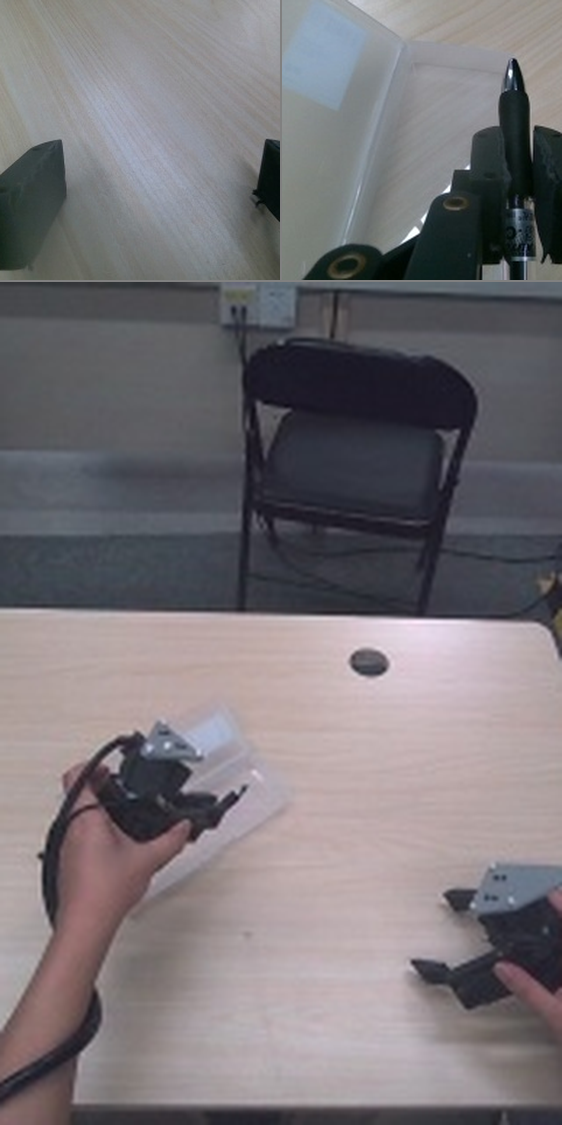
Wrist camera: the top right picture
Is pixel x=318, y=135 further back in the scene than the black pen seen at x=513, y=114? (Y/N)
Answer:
Y.
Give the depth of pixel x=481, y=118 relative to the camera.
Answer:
About 19.6cm.
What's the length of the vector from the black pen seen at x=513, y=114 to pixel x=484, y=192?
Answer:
About 4.6cm.
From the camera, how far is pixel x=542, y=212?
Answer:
About 8.2cm.
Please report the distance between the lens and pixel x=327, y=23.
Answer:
About 17.8cm.
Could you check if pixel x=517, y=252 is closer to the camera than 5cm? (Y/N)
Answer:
N.
